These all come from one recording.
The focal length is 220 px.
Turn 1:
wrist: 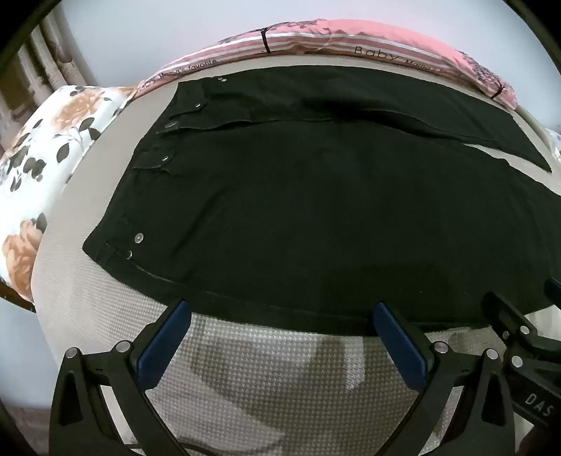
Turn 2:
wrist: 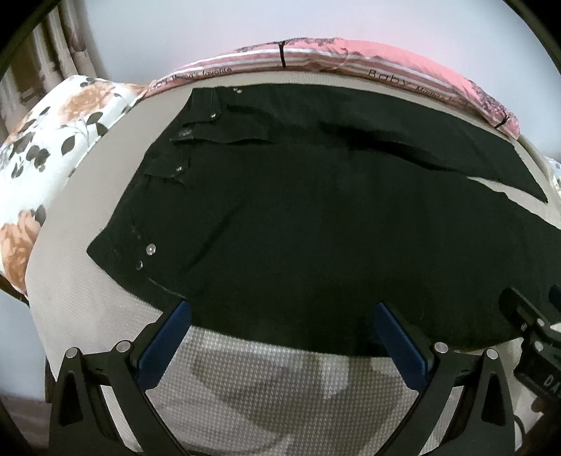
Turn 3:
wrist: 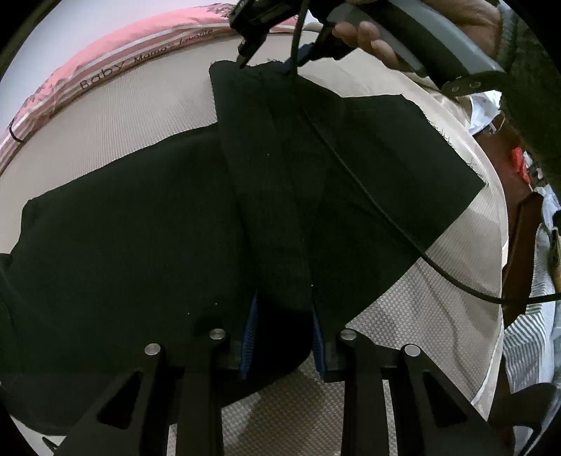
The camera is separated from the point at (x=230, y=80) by 0.187 metres.
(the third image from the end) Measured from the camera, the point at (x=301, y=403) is 0.100 metres away.
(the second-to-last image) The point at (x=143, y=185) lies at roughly 0.200 metres from the camera.
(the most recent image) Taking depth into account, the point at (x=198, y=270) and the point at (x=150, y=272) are 0.035 metres apart.
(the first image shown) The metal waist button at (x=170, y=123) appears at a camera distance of 0.232 metres.
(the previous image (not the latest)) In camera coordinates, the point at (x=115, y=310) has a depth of 0.143 metres.
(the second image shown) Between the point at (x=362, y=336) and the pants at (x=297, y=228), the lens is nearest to the point at (x=362, y=336).
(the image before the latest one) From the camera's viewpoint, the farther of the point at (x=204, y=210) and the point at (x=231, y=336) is the point at (x=204, y=210).
